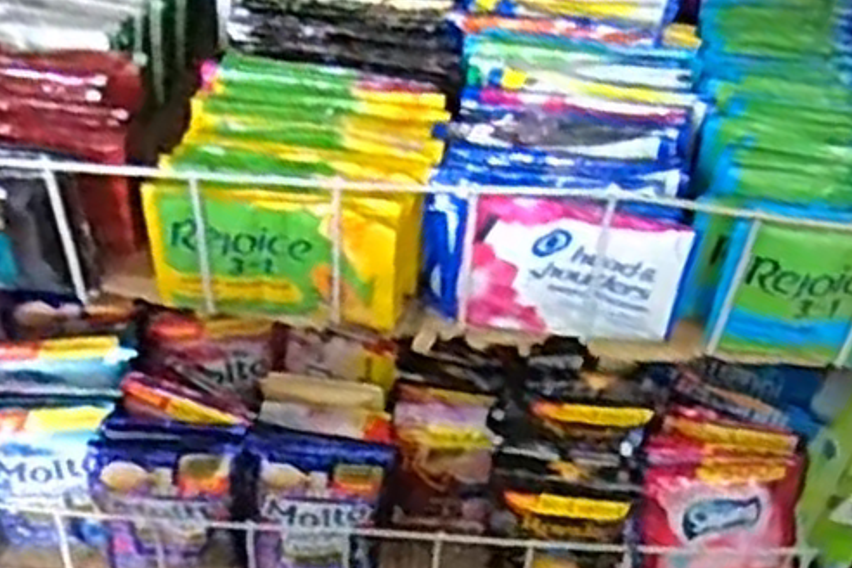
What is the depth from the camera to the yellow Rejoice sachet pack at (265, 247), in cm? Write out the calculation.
Edge pixels: (148, 246), (420, 263)
Physical size across the view ~ 10.5 cm
Apparent size = sqrt((420 - 148)**2 + (263 - 246)**2) = 273 px
Focal length ~ 1110 px
Distance from the camera = focal length * physical size / apparent size = 1110 * 10.5 / 273 = 42.7 cm
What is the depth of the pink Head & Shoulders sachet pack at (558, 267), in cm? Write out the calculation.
Edge pixels: (423, 255), (683, 277)
Physical size across the view ~ 10.1 cm
Apparent size = sqrt((683 - 423)**2 + (277 - 255)**2) = 261 px
Distance from the camera = focal length * physical size / apparent size = 1110 * 10.1 / 261 = 43.0 cm
